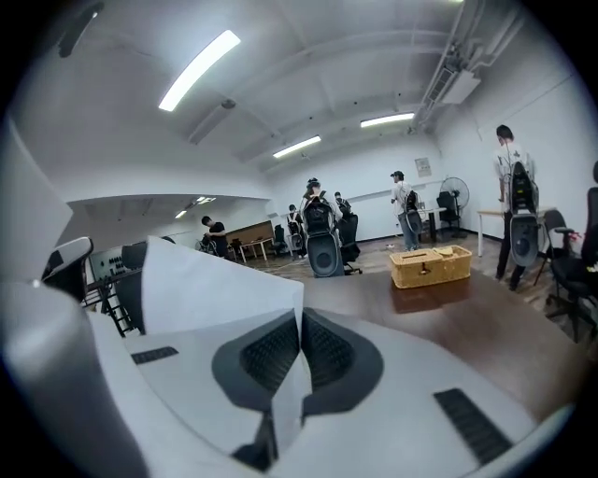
<question>i need the depth for the surface at (x=368, y=150)
A: 3.6 m
B: 1.0 m
C: 1.9 m</question>
<answer>A</answer>
<question>i need the depth for the surface at (x=199, y=192)
A: 0.5 m
B: 0.8 m
C: 1.4 m
D: 2.5 m</question>
<answer>D</answer>
<question>i need the depth for the surface at (x=327, y=136)
A: 3.5 m
B: 7.4 m
C: 10.9 m
D: 5.1 m</question>
<answer>A</answer>
<question>i need the depth for the surface at (x=348, y=311)
A: 0.4 m
B: 0.2 m</question>
<answer>A</answer>
